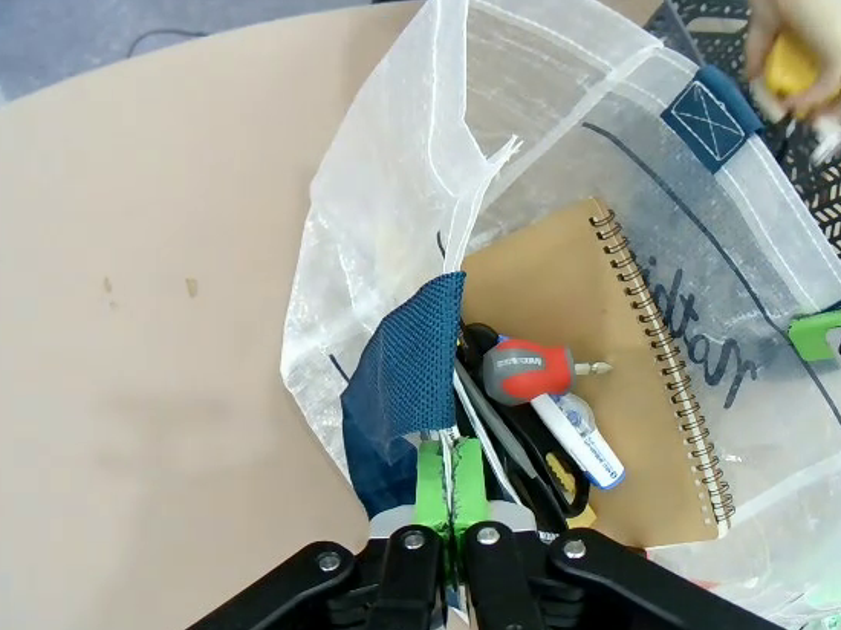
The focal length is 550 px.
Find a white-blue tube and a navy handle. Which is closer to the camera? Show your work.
White-blue tube: at (584, 441), depth ≈ 22.7 cm
Navy handle: at (405, 384), depth ≈ 13.5 cm
Comparison: 13.5 < 22.7
Closer to the camera: navy handle
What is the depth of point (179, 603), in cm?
28.4
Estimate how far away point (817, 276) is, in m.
0.16
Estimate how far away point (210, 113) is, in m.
0.33
